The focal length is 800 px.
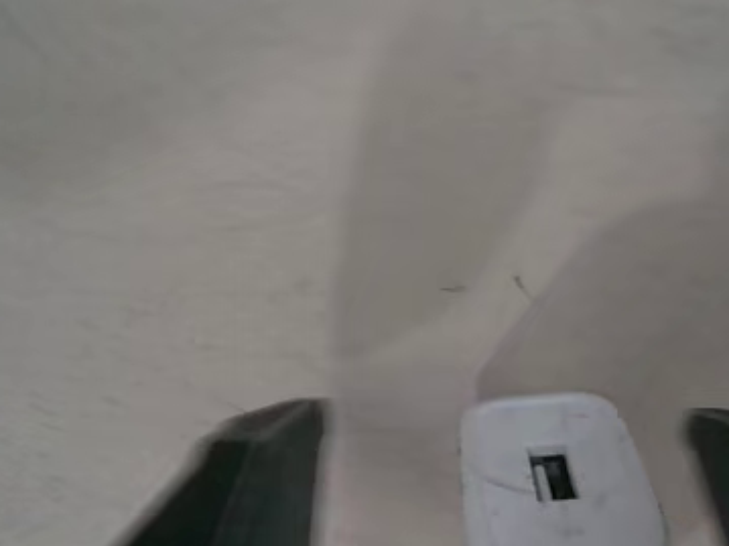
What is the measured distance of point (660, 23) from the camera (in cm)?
9.6

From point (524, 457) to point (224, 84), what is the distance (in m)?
0.060

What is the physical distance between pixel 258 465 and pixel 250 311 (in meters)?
0.041

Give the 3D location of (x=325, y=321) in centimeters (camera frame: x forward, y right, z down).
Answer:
(11.7, -0.5, 0.7)

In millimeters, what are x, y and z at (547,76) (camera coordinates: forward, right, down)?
(101, 23, -24)

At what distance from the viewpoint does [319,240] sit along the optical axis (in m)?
0.112

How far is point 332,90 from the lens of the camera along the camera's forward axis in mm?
105

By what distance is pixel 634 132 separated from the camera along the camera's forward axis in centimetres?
10.2

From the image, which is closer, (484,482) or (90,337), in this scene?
(484,482)

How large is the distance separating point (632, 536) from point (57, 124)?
0.088 metres

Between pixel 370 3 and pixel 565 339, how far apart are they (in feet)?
0.171

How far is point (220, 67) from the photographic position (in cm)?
10.5

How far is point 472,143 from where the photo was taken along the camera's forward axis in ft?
0.344

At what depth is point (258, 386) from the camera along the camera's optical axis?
123mm

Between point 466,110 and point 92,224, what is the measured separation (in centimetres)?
5.3

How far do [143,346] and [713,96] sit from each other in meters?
0.086

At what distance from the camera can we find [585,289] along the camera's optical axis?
0.364ft

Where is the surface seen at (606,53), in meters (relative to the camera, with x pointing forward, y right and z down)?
(0.099, 0.030, -0.027)

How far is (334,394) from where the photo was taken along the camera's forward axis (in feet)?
0.397
